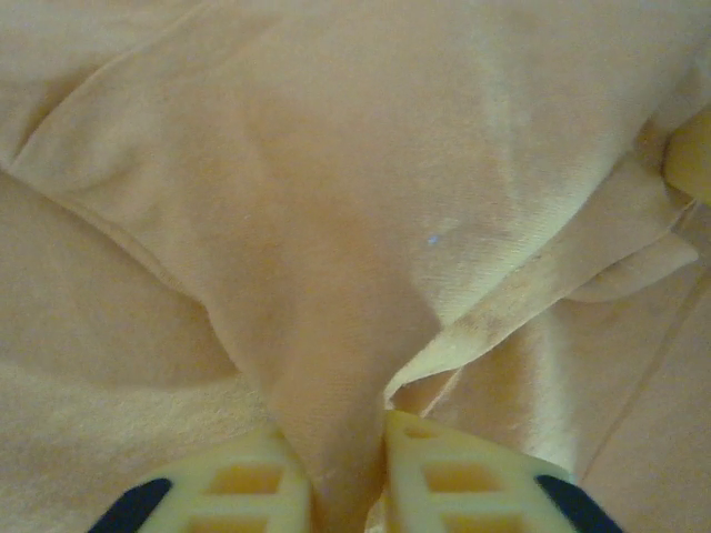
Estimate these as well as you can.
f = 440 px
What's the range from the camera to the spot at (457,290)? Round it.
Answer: 0.08 m, roughly.
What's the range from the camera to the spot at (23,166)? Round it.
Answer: 0.09 m, roughly.
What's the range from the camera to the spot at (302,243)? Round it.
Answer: 0.08 m, roughly.
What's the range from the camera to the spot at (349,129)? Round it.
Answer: 0.08 m, roughly.
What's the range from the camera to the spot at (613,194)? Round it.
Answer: 0.11 m, roughly.
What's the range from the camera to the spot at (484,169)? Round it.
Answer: 0.08 m, roughly.
